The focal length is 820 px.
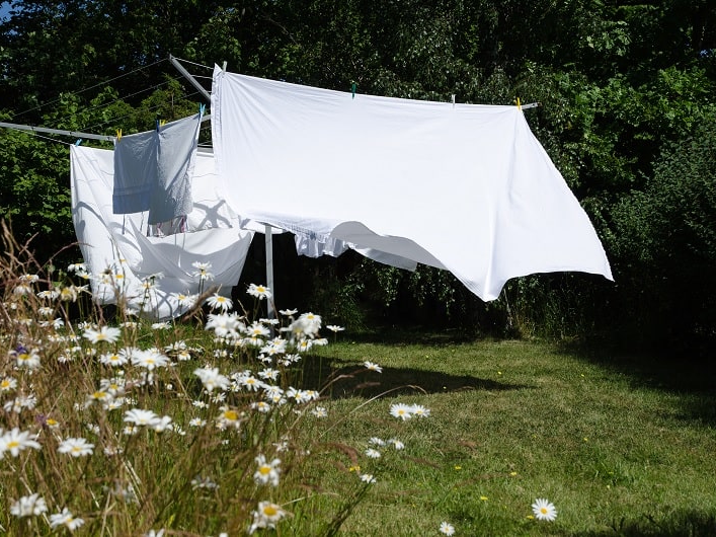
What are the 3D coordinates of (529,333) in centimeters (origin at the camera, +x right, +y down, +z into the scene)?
(173, 66, 825)

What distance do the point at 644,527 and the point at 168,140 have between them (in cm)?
428

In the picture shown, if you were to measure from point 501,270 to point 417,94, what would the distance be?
339cm

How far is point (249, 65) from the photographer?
1175 cm

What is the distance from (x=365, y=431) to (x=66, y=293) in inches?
86.7

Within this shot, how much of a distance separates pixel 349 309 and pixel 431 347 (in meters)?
1.79

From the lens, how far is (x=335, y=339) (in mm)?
8331

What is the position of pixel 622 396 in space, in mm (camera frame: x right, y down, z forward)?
(1720, 834, 5316)

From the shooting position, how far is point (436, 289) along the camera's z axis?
7991 mm

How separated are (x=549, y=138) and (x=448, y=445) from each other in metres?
4.69

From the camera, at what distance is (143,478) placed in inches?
75.5

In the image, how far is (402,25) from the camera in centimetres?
802

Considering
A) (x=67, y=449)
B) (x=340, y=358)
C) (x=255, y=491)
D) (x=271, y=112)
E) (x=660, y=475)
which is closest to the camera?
(x=67, y=449)

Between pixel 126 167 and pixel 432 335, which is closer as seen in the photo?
pixel 126 167

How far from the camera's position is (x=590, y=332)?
320 inches

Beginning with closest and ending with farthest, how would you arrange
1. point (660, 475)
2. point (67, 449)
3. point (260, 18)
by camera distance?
1. point (67, 449)
2. point (660, 475)
3. point (260, 18)

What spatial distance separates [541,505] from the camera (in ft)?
7.94

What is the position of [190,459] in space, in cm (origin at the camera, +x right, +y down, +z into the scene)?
(-38, 43, 185)

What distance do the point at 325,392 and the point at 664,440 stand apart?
2.02 metres

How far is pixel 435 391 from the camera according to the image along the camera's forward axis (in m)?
5.48

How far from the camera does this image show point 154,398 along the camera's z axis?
2251 millimetres

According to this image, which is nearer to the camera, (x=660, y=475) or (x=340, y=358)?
(x=660, y=475)

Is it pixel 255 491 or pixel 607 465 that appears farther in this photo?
pixel 607 465
